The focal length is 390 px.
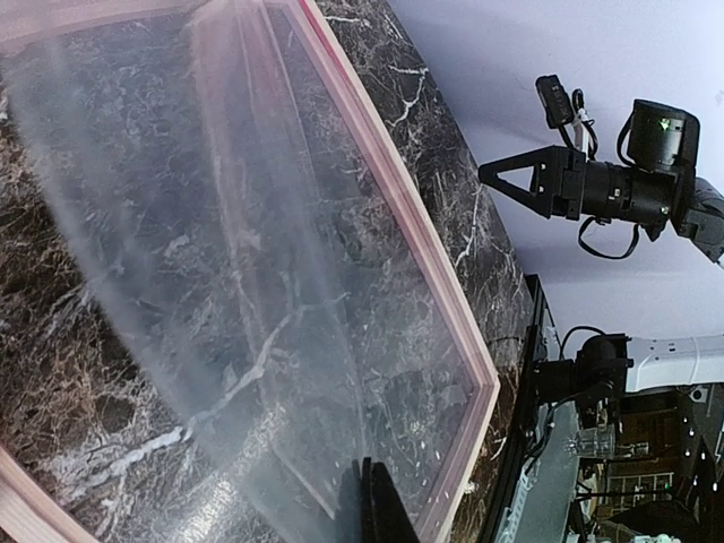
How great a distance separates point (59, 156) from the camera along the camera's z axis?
0.422 feet

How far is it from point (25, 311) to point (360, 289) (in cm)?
20.1

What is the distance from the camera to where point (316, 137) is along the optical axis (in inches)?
10.25

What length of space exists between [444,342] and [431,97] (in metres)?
0.300

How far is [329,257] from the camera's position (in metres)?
0.248

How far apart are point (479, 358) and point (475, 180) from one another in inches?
9.76

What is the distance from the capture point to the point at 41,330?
4.51 inches

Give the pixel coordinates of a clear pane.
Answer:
(226,283)

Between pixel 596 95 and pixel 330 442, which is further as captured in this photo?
pixel 596 95

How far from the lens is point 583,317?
0.668 m

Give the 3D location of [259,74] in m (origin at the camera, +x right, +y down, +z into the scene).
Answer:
(-0.061, -0.131, 0.228)

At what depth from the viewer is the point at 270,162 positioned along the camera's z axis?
223 mm

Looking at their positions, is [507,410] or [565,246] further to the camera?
[565,246]

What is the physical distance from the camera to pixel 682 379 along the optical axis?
360 mm

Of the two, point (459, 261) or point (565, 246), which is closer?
point (459, 261)

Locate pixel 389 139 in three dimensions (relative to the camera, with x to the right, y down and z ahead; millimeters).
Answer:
(31, -111, 310)

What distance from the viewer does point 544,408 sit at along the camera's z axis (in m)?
0.526

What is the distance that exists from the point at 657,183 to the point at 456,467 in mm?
334
